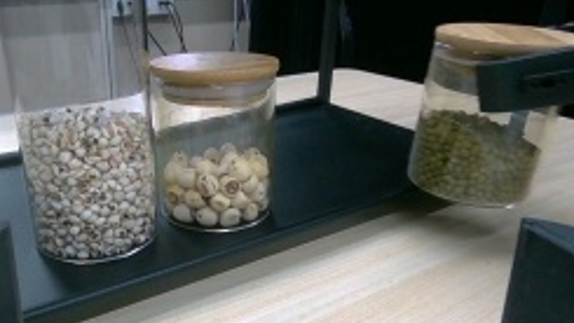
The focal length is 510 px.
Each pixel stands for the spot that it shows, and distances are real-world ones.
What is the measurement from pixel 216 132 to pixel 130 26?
79mm

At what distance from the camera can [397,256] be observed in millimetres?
315

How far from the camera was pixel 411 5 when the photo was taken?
118.5cm

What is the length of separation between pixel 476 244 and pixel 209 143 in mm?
181

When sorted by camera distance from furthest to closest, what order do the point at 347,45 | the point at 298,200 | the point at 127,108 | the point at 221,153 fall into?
1. the point at 347,45
2. the point at 298,200
3. the point at 221,153
4. the point at 127,108

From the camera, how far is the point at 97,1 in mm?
216

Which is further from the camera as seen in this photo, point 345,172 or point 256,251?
point 345,172

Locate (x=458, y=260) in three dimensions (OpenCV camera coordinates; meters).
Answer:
(0.101, 0.060, 0.315)

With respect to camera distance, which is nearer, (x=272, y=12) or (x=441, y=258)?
(x=441, y=258)

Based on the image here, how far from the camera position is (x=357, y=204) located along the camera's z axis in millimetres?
346

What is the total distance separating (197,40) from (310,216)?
6.704 feet

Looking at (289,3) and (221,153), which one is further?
(289,3)

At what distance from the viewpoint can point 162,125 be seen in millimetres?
292

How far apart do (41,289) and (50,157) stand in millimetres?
66

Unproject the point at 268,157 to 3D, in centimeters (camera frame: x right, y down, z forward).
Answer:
(-1.2, -0.2, 31.6)

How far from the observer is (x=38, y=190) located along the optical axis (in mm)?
238

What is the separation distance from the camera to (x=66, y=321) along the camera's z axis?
0.22 meters

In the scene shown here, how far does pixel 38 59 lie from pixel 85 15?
29 millimetres

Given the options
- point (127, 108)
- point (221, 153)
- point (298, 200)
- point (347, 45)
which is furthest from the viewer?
point (347, 45)

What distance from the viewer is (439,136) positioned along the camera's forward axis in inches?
12.42

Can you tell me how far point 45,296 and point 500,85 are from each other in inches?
9.82

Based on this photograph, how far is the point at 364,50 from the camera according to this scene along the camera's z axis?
4.328 feet

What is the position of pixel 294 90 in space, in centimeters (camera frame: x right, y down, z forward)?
(0.8, -10.0, 73.5)
